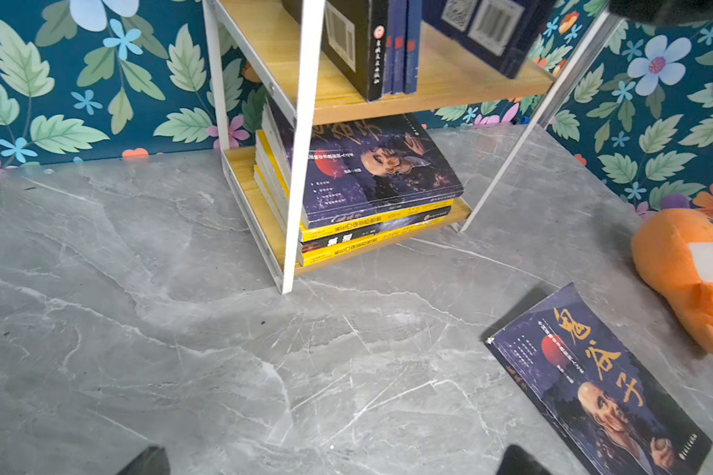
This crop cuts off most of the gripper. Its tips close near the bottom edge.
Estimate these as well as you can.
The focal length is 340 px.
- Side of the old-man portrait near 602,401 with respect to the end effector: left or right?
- right
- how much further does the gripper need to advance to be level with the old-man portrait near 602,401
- 208 mm
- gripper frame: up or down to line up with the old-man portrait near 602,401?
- down
